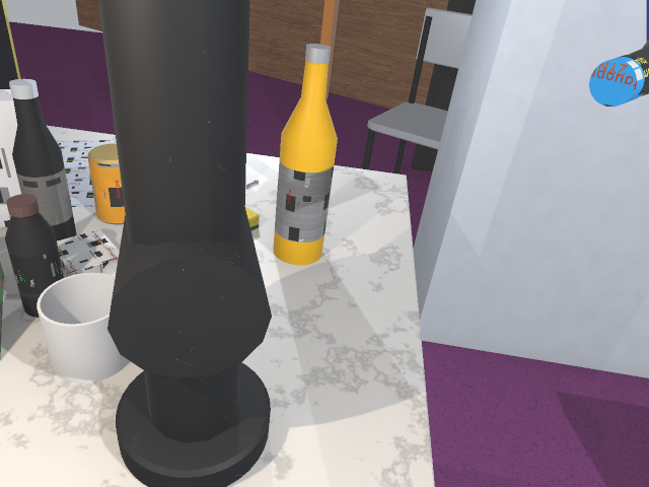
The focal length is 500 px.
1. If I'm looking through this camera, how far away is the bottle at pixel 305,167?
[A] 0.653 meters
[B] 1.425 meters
[A] 0.653 meters
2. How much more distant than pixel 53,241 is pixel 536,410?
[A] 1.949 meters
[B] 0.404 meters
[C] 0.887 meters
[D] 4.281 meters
[C] 0.887 meters
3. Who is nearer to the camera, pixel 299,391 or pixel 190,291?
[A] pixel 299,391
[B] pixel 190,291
[B] pixel 190,291
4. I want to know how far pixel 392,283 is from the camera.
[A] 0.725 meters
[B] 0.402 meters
[A] 0.725 meters
